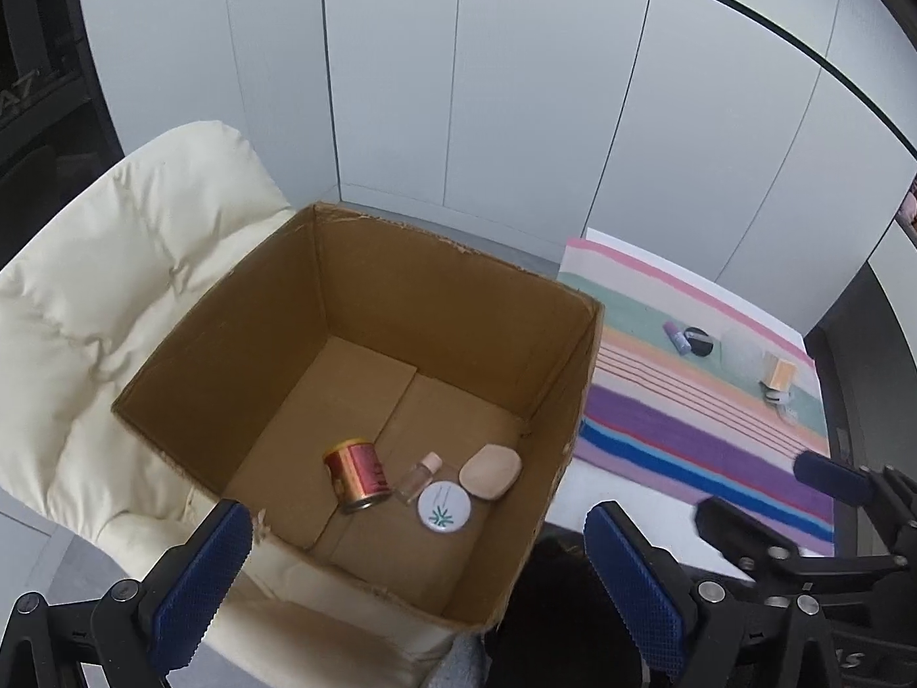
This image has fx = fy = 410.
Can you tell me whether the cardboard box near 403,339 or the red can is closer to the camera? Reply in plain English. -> Between the cardboard box near 403,339 and the red can, the lens is nearest to the red can.
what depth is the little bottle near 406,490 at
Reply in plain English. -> From the lens, the little bottle near 406,490 is about 16.7 in away.
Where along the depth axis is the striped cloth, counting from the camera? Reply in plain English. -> Relative to the camera, the striped cloth sits at a depth of 17.7 in.
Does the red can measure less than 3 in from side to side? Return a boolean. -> true
